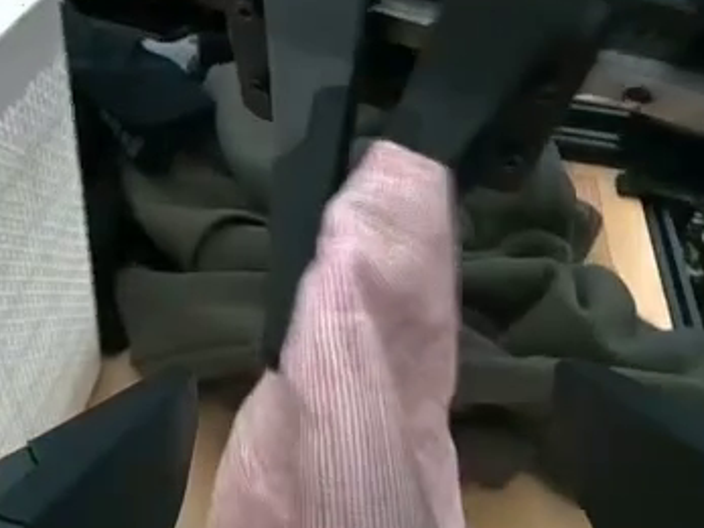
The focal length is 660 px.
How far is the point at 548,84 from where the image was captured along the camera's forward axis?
0.442 ft

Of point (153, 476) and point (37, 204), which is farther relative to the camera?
point (37, 204)

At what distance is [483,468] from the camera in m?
0.335

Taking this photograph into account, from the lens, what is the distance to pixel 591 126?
0.589 m

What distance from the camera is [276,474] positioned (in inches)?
4.16

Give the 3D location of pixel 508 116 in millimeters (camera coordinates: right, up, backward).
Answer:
(32, 30, -136)

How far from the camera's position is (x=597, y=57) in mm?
133

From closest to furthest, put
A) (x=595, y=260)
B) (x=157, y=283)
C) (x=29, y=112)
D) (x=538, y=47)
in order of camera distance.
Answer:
(x=538, y=47) < (x=29, y=112) < (x=157, y=283) < (x=595, y=260)

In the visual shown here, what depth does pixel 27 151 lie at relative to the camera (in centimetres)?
23.2

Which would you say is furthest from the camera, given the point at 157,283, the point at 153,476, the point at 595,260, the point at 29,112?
the point at 595,260

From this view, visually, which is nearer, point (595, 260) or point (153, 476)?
point (153, 476)

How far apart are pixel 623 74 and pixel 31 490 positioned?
0.445 feet

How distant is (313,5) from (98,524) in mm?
105

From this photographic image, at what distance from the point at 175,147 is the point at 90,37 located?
0.099 meters

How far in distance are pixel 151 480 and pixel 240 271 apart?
0.254m

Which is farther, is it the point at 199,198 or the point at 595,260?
the point at 595,260

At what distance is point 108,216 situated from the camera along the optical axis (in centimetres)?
40.0

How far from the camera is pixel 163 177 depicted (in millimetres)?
406

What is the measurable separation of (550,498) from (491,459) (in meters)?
0.047

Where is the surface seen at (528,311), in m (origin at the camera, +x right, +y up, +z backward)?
(0.082, -0.023, -0.312)

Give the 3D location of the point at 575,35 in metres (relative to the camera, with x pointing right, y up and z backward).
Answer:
(0.042, 0.043, -0.127)

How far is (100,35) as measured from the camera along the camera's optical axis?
431mm

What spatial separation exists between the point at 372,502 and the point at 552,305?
221 millimetres
